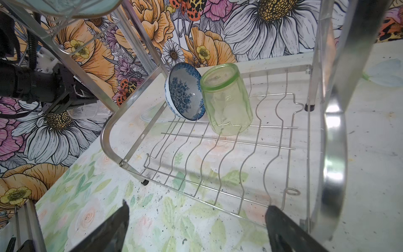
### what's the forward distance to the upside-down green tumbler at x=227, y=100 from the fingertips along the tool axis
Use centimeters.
approximately 14.7 centimeters

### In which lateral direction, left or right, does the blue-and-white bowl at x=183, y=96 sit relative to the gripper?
left

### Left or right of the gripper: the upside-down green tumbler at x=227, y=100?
right

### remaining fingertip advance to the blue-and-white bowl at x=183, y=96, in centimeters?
approximately 29.7 centimeters

